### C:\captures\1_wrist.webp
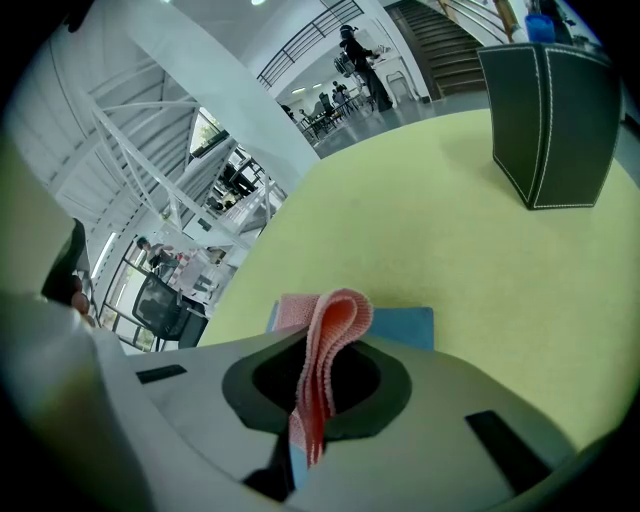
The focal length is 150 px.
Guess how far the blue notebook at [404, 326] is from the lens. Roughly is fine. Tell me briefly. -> Roughly 3 inches from the viewpoint.
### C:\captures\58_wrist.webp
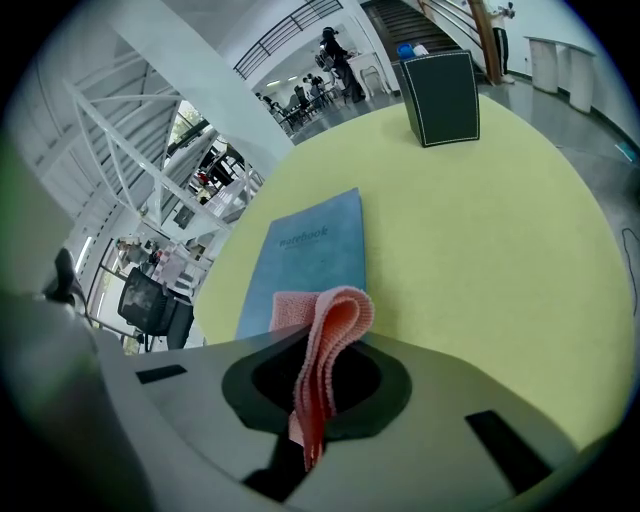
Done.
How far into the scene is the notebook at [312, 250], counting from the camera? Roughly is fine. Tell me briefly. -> That's 6 inches.
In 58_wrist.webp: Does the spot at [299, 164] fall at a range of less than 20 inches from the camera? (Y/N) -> Y.
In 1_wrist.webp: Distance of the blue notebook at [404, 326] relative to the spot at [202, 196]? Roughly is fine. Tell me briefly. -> About 81 inches, straight-line.
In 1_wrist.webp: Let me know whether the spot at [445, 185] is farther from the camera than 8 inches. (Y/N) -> N.
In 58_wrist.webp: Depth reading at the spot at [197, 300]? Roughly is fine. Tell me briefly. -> 11 inches from the camera.
